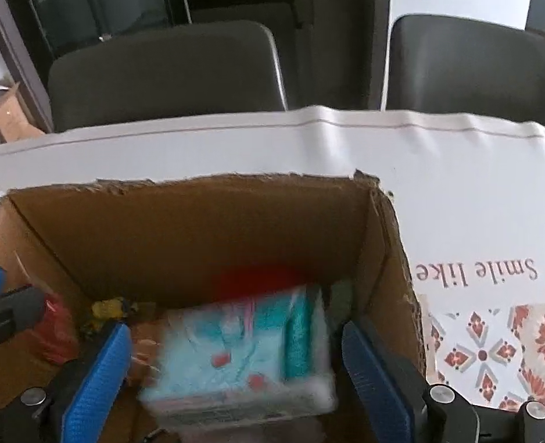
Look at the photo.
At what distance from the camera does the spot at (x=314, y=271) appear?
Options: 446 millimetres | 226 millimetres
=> 226 millimetres
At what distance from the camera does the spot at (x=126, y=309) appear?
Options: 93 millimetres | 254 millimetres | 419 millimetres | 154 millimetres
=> 254 millimetres
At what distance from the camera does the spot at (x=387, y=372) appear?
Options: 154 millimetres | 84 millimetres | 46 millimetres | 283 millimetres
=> 84 millimetres
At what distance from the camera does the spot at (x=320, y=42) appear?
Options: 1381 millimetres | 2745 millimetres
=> 1381 millimetres
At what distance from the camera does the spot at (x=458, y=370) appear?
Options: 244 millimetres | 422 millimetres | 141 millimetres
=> 244 millimetres
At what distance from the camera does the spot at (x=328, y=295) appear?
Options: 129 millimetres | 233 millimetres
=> 233 millimetres
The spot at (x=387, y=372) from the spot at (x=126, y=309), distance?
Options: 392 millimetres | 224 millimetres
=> 224 millimetres
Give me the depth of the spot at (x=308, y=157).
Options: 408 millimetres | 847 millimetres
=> 408 millimetres
